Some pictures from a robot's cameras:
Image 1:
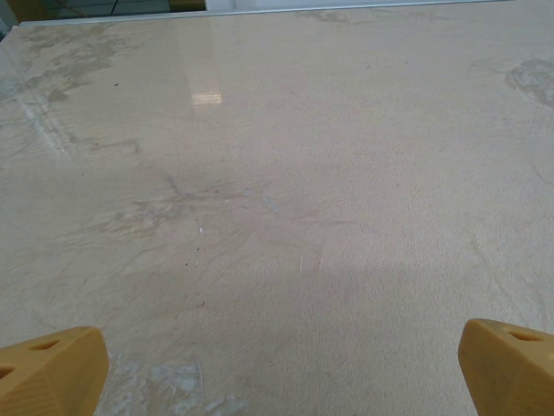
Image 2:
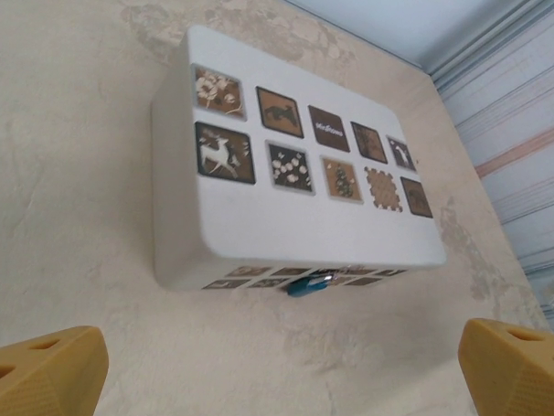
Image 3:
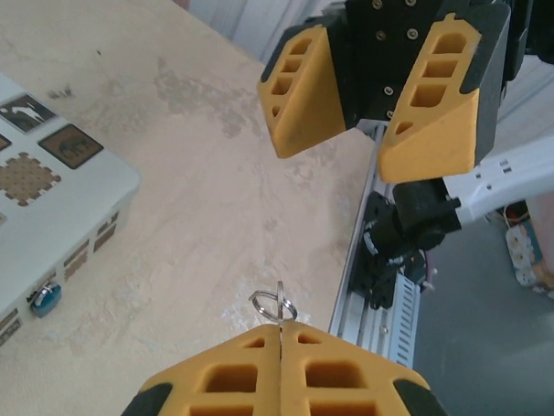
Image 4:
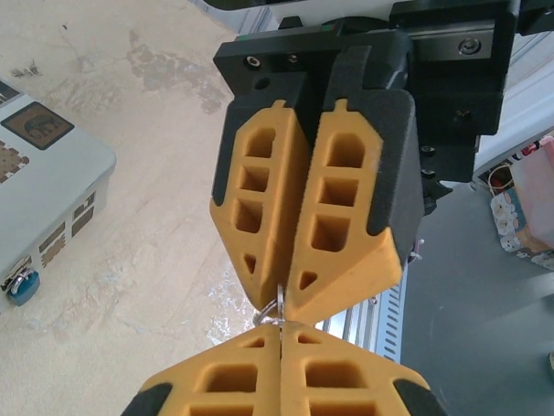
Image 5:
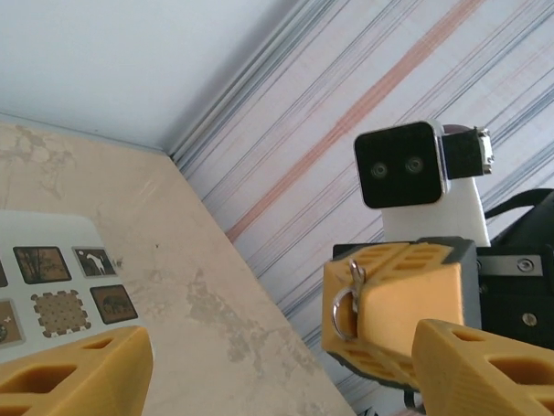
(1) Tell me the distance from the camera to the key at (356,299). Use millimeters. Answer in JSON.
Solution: {"answer_mm": 111}
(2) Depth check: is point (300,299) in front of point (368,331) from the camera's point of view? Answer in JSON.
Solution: {"answer": false}
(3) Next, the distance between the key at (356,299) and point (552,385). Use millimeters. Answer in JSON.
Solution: {"answer_mm": 55}
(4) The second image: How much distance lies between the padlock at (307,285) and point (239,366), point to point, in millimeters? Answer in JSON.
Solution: {"answer_mm": 78}
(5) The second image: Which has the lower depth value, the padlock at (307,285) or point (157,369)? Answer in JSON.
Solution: {"answer": "point (157,369)"}
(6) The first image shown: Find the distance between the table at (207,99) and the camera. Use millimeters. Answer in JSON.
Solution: {"answer_mm": 276}
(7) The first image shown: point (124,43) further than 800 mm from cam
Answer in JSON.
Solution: {"answer": false}
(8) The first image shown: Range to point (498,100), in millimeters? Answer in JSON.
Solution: {"answer_mm": 263}
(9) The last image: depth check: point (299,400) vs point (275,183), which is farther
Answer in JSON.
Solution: {"answer": "point (275,183)"}
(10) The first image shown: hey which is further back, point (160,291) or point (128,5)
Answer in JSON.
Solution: {"answer": "point (128,5)"}
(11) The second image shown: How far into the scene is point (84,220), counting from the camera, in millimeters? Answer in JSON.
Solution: {"answer_mm": 237}
